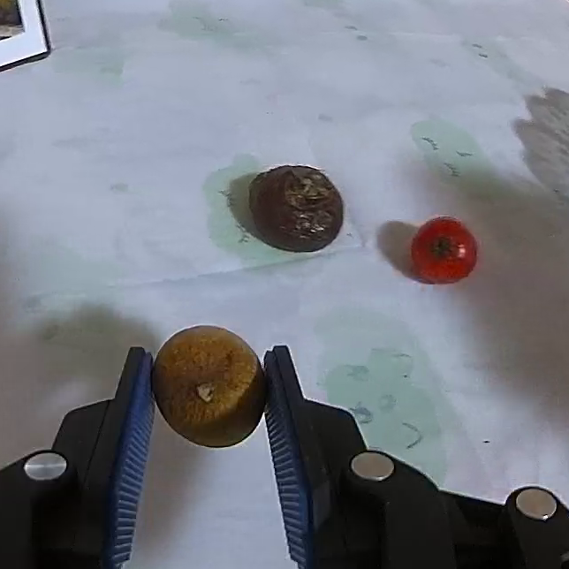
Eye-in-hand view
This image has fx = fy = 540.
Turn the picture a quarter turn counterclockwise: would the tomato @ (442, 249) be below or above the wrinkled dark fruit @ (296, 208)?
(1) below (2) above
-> (2)
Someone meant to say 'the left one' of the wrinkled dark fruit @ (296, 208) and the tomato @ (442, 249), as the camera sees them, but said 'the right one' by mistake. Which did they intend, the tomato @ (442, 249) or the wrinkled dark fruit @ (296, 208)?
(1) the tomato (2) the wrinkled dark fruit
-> (2)
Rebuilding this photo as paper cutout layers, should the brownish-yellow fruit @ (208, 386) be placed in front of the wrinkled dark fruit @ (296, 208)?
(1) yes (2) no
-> (1)
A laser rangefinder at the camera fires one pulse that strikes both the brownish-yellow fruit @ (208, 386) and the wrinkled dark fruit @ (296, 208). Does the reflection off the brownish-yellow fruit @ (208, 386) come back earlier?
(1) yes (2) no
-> (1)
